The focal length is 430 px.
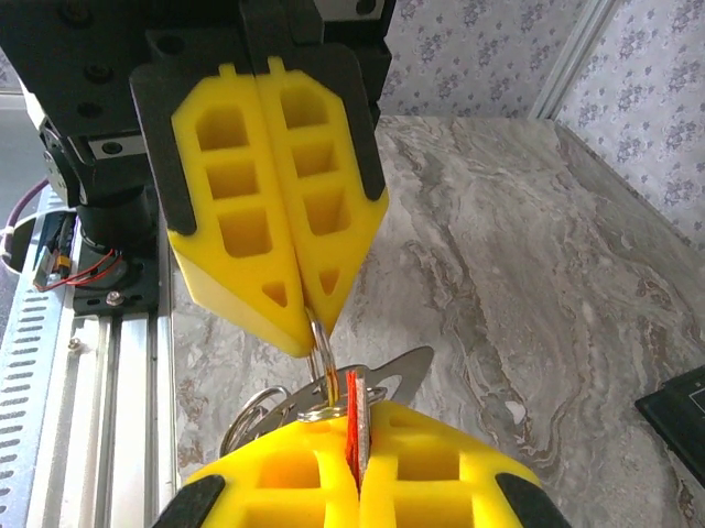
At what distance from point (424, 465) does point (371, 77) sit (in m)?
0.118

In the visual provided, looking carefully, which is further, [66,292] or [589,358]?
[589,358]

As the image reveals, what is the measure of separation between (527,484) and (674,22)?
854 millimetres

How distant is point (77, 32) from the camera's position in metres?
0.095

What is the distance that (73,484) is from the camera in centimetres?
29.4

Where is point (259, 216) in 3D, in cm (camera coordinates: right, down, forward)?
(-2.1, -1.1, 9.5)

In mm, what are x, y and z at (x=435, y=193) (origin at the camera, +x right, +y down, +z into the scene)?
(114, -100, 603)

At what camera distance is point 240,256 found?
0.331ft

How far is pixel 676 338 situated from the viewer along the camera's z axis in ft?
1.619

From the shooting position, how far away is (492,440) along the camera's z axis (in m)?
0.371

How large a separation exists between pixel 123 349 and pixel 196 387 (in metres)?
0.075

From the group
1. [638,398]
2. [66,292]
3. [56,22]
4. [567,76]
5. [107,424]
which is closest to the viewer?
[56,22]

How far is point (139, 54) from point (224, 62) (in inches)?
0.97

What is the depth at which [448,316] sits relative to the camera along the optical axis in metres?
0.455

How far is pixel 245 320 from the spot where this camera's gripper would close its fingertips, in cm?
3.6

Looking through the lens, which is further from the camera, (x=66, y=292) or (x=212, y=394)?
(x=66, y=292)

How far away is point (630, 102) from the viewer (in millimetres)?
726

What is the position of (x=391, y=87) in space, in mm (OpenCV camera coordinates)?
(67, -314, 759)

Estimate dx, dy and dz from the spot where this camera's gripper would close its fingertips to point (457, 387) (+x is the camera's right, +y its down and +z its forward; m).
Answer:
(0.095, 0.079, 0.306)

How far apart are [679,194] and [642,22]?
0.953 ft

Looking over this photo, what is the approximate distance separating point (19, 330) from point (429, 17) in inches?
27.12

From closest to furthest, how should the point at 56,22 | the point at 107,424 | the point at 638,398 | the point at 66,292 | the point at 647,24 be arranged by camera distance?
the point at 56,22 < the point at 107,424 < the point at 66,292 < the point at 638,398 < the point at 647,24

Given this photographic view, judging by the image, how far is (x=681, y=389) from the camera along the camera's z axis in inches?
15.40

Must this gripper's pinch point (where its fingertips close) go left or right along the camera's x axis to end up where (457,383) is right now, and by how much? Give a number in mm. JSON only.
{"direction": "right", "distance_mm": 96}

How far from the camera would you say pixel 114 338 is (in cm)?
37.4

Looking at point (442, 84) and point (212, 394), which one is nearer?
point (212, 394)

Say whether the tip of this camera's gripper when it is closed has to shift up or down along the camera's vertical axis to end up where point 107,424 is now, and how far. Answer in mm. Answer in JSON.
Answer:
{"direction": "down", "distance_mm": 86}
